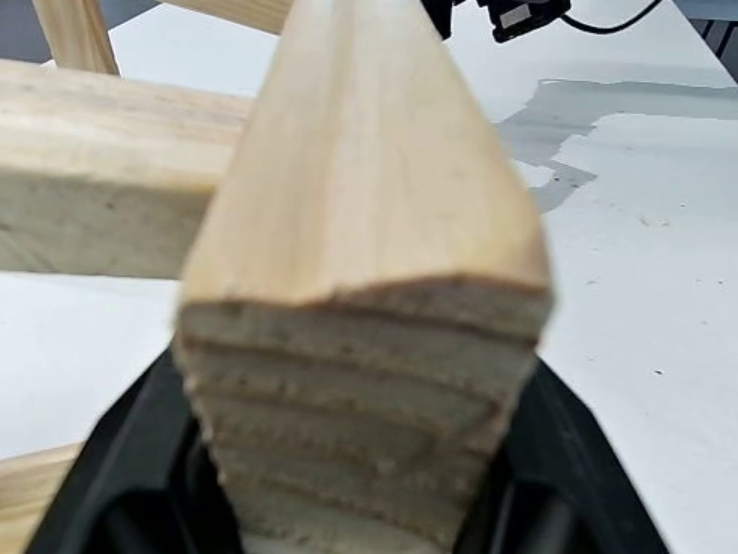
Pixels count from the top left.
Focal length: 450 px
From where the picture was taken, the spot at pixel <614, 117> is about 371 millimeters away.
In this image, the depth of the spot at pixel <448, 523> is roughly 62 millimeters.
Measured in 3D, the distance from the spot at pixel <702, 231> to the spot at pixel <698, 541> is 180 millimeters.
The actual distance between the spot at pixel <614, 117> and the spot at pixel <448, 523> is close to 400 millimeters.
